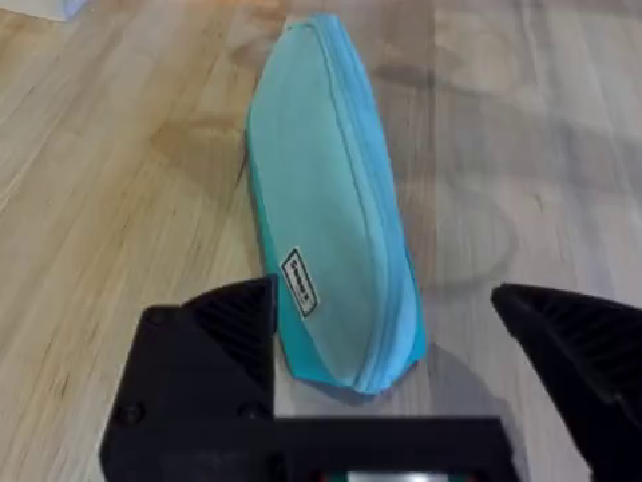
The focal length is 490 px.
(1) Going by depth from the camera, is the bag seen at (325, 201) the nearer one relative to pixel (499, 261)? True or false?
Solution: true
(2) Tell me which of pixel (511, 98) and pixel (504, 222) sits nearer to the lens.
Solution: Pretty sure it's pixel (504, 222).
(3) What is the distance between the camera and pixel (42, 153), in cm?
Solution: Depth: 32.1 centimetres.
